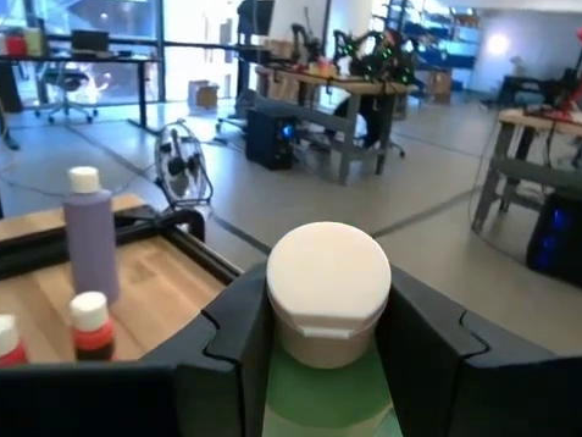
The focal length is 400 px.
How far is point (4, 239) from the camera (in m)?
0.548
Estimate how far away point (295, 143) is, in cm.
361.4
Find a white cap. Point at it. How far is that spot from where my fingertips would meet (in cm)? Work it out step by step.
Where the fingertips would meet: at (330, 280), depth: about 10.9 cm
White cap: at (89, 313), depth: about 31.9 cm
Forward = object depth - fingertip depth = 31.9 - 10.9 = 21.0 cm
Right of the fingertips: about -17.4 cm
Down from the fingertips: about 6.3 cm
Total distance = sqrt(forward^2 + right^2 + down^2) = sqrt(21.0^2 + (-17.4)^2 + 6.3^2) = 28.0 cm
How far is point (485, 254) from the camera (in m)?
2.504
